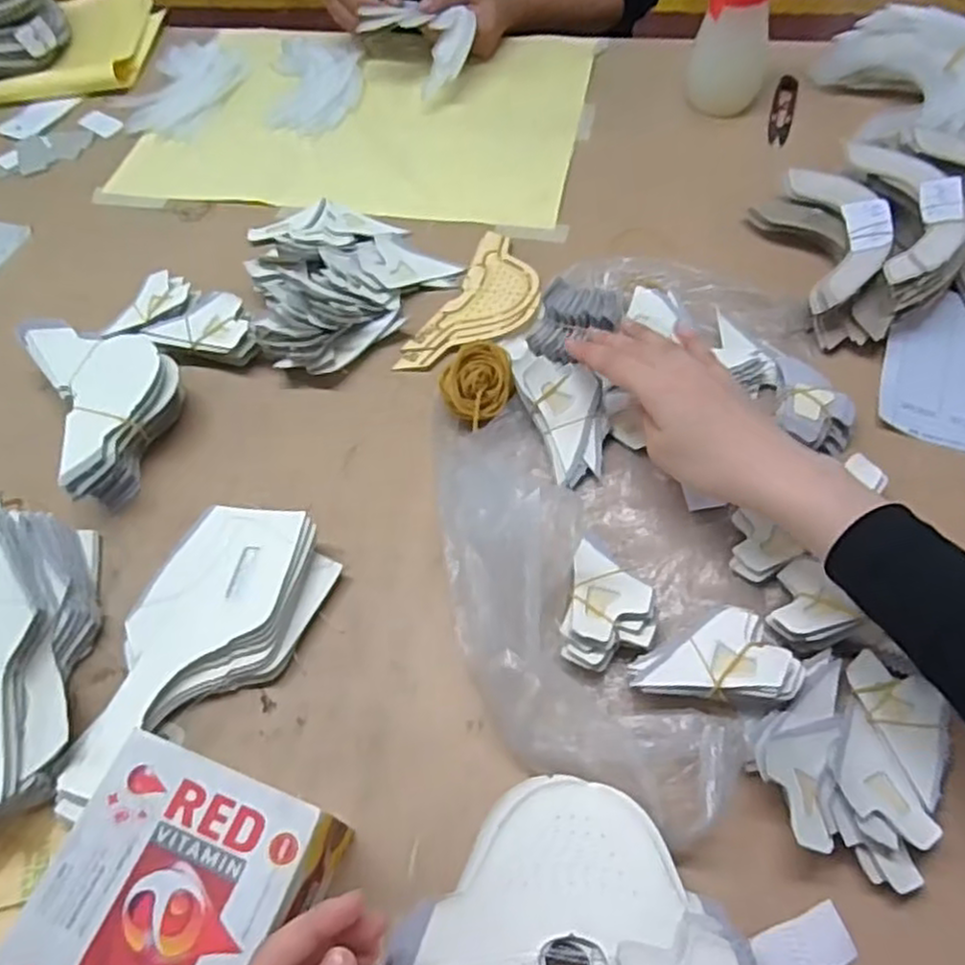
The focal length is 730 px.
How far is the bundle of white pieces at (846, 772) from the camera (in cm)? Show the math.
Edges: (870, 650), (872, 883)
Physical span ≈ 12.0 cm
Span in the image = sqrt((872 - 870)^2 + (883 - 650)^2) = 233 px
Distance = focal length * physical span / span in the image = 730 * 12.0 / 233 = 37.6 cm
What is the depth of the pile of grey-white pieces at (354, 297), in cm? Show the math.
Edges: (245, 268), (463, 269)
Physical span ≈ 17.8 cm
Span in the image = sqrt((463 - 245)^2 + (269 - 268)^2) = 218 px
Distance = focal length * physical span / span in the image = 730 * 17.8 / 218 = 59.6 cm
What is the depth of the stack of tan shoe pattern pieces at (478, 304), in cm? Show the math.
Edges: (508, 237), (410, 371)
Physical span ≈ 13.0 cm
Span in the image = sqrt((508 - 410)^2 + (371 - 237)^2) = 166 px
Distance = focal length * physical span / span in the image = 730 * 13.0 / 166 = 57.2 cm
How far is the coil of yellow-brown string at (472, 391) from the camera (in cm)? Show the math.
Edges: (475, 342), (475, 429)
Physical span ≈ 6.1 cm
Span in the image = 429 - 342 = 87 px
Distance = focal length * physical span / span in the image = 730 * 6.1 / 87 = 51.2 cm
